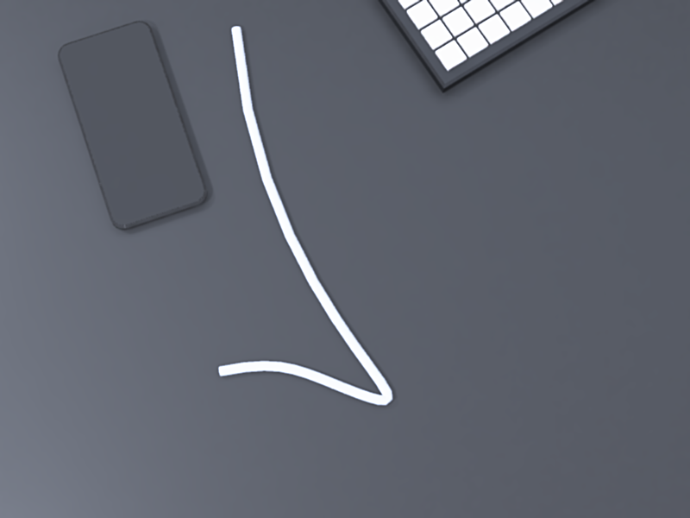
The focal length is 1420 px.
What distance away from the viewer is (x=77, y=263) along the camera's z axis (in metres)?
1.009

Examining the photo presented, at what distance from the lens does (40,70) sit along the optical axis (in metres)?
1.044

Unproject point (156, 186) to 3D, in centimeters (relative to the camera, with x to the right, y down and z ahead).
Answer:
(-13.5, -5.2, 101.5)

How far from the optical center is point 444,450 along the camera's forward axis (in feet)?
3.214

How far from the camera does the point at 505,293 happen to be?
1.007 m

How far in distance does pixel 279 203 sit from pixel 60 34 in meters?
0.210

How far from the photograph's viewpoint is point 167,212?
101.1cm

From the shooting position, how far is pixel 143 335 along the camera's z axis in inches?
39.26

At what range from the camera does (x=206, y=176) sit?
102.6 cm

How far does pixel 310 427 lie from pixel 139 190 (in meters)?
0.209

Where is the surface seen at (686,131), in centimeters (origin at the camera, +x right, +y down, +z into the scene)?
(24.9, -9.3, 103.7)

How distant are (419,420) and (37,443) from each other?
0.867 feet

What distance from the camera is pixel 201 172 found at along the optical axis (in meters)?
1.026

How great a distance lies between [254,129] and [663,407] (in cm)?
35.1

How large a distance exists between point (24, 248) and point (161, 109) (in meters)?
0.140

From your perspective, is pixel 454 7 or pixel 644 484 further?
pixel 454 7

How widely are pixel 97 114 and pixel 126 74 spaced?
36mm

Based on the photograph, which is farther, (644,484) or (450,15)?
(450,15)

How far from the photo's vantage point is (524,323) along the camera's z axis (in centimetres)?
100.2

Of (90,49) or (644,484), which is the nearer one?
(644,484)

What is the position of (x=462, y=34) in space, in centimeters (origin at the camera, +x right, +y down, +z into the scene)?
(8.6, -16.5, 103.9)
